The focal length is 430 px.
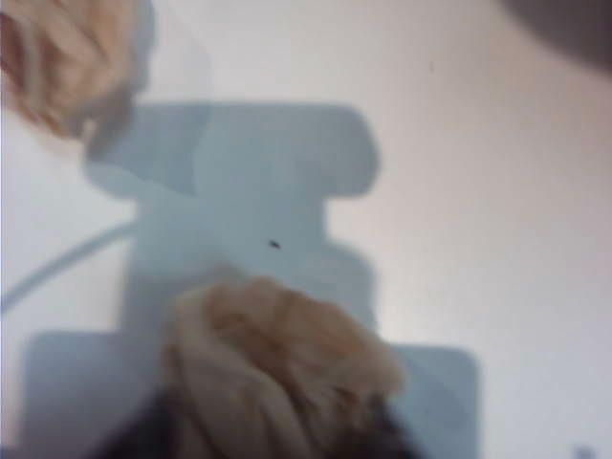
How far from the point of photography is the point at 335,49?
0.131 metres

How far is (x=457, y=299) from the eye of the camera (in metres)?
0.120

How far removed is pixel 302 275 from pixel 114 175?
6.1cm

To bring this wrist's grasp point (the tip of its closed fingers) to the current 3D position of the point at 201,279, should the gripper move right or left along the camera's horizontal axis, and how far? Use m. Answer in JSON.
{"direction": "left", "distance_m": 0.022}

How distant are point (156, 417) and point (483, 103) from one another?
0.117m

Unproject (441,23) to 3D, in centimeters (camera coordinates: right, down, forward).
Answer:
(3.9, -6.2, 13.2)

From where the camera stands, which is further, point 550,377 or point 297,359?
point 550,377

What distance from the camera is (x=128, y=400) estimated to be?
0.378ft

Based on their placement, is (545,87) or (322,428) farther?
(545,87)

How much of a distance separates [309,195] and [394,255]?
0.029 metres

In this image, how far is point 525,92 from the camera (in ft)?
0.424

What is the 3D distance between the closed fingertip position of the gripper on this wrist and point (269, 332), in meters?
0.014

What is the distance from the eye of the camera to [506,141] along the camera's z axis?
0.416ft

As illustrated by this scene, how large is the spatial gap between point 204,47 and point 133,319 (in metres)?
0.082

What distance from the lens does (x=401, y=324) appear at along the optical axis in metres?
0.119

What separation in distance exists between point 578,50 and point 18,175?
0.552 feet

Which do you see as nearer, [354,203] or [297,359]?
[297,359]

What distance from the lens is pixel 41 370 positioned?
116mm

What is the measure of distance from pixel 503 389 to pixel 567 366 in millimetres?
19

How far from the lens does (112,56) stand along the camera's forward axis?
109 millimetres

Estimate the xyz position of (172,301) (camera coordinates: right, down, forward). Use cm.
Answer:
(-3.8, 2.0, 11.9)

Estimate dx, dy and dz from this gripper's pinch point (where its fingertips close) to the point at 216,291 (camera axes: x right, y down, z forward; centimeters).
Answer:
(-1.4, -2.2, 0.9)

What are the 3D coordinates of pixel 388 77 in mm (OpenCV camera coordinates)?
(23, -45, 130)

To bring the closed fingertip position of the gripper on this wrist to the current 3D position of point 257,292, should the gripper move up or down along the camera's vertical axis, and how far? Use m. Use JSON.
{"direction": "up", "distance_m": 0.022}

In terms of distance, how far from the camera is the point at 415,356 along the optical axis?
118 millimetres
